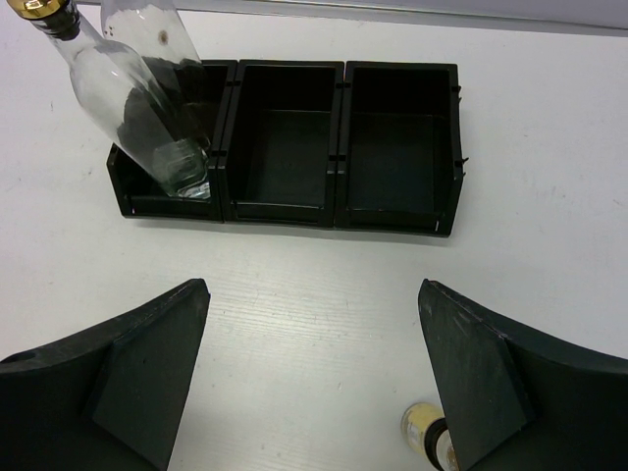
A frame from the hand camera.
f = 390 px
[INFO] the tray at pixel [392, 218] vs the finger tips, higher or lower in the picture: higher
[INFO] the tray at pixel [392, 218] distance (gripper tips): 10.5 inches
